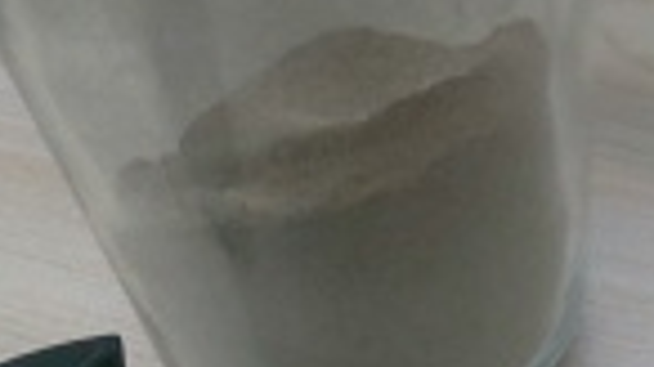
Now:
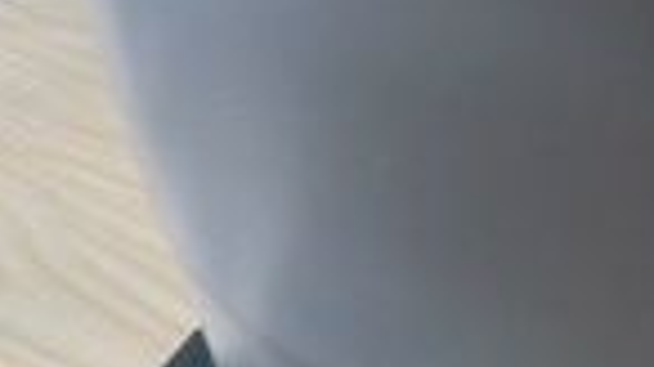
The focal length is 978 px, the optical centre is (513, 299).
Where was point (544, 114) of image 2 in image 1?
out of view
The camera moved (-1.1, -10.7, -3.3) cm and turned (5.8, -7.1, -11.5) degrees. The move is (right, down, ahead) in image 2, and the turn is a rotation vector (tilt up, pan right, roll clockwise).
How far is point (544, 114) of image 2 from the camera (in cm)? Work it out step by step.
Same point in image 1: out of view, so can't triangulate
Estimated depth: about 3.9 cm
